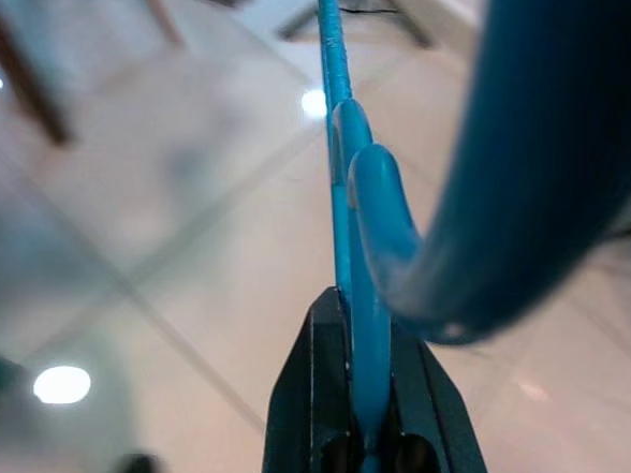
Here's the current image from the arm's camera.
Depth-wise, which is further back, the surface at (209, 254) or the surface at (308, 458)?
the surface at (209, 254)
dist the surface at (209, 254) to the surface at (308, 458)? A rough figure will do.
805 mm
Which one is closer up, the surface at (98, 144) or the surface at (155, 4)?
the surface at (98, 144)
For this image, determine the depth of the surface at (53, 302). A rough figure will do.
811 mm
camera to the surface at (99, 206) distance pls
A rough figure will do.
849 mm
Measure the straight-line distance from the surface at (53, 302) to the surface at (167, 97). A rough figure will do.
483 mm
